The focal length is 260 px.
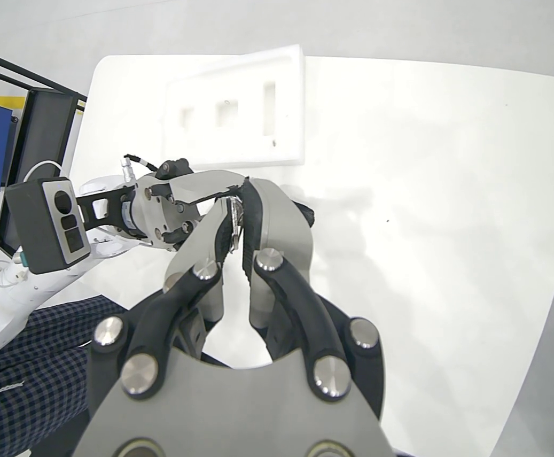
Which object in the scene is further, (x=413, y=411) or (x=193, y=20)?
(x=193, y=20)

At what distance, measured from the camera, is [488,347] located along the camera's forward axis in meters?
0.396

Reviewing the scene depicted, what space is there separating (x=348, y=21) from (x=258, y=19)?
17.46 inches

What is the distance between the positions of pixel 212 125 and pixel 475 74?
0.445m

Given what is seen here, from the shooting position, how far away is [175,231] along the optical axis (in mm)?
224

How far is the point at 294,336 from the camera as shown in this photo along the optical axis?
75 millimetres

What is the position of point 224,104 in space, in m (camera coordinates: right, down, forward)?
(-0.102, -0.239, 0.455)

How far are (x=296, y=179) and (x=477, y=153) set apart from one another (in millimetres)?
279

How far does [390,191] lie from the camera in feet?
1.382

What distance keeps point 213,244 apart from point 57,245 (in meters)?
0.147

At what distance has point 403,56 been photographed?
0.983m

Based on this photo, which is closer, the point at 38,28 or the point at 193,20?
the point at 193,20

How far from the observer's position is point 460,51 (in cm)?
92.6

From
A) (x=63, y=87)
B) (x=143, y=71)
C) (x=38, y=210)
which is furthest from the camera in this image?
(x=63, y=87)

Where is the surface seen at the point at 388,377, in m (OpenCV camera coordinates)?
(0.174, 0.234, 0.435)

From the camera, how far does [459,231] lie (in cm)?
39.8

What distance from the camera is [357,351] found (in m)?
0.071

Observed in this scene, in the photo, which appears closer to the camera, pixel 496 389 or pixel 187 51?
pixel 496 389

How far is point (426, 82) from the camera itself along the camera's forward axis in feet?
1.293

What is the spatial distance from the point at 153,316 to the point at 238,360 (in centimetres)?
49.0

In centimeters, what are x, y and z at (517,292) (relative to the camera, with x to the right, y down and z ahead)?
(34.2, 9.1, 38.2)

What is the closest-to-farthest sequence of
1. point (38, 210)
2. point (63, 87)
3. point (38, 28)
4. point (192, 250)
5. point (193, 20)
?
point (192, 250) < point (38, 210) < point (63, 87) < point (193, 20) < point (38, 28)

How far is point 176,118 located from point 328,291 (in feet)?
1.455
